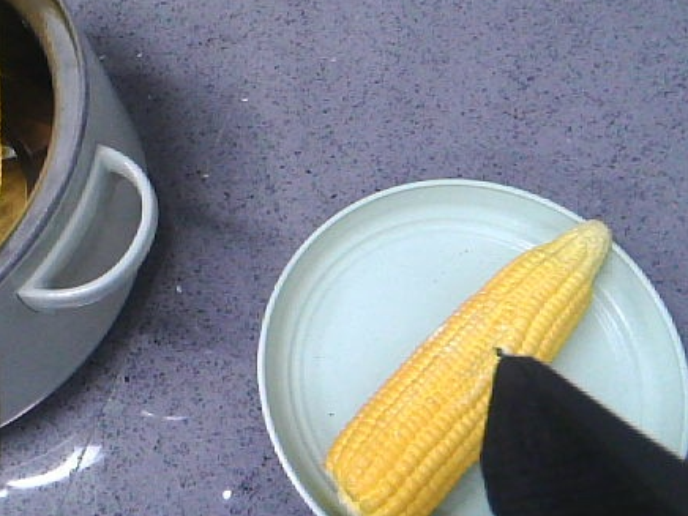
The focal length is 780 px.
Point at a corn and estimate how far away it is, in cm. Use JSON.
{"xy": [409, 445], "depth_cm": 33.5}
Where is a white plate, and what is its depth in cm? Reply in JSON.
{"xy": [377, 278], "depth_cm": 41.0}
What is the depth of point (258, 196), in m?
0.451
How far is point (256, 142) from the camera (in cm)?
46.7
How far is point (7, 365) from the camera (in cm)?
33.3
